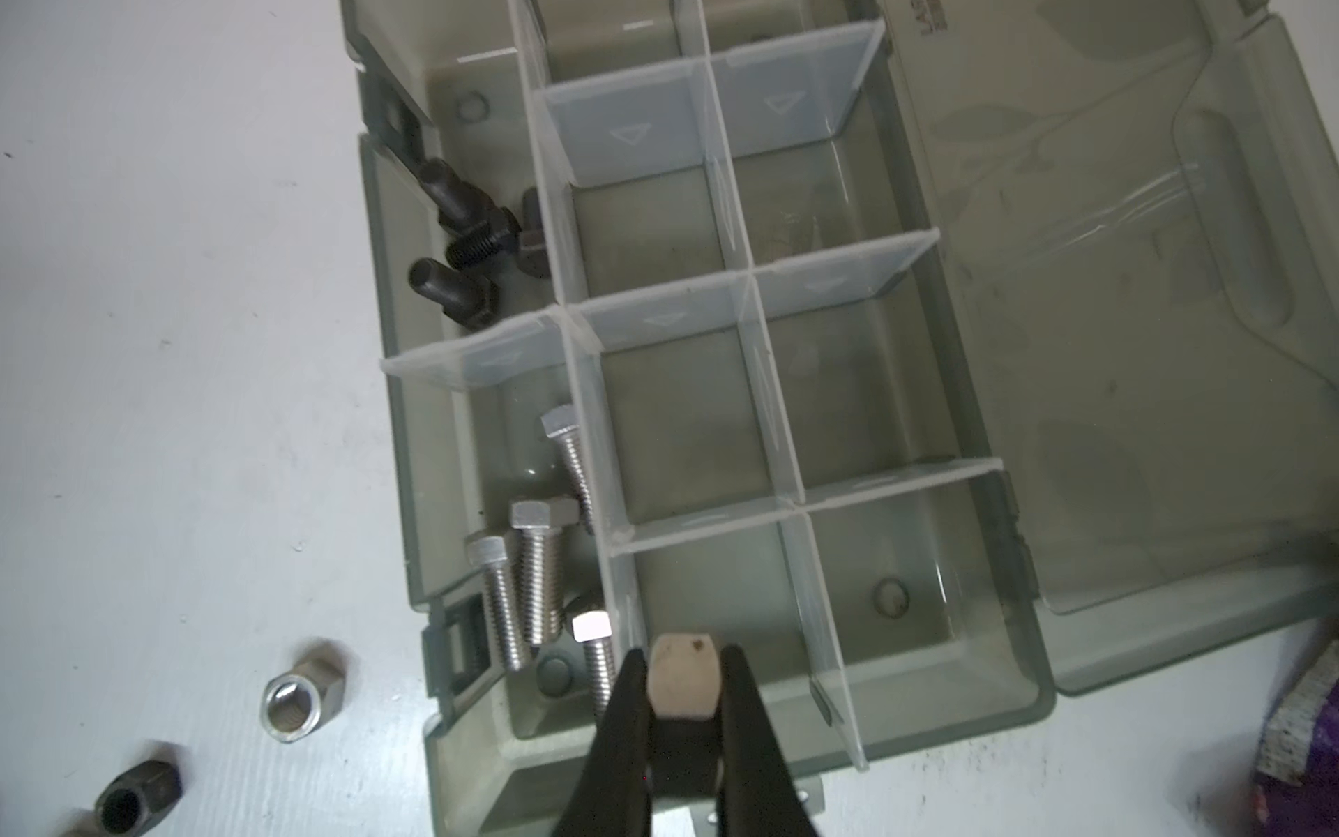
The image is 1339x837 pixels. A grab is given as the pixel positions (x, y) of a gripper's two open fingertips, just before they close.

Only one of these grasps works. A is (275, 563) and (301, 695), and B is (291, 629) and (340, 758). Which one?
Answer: B

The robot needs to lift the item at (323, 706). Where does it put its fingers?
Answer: [[289, 638], [335, 753]]

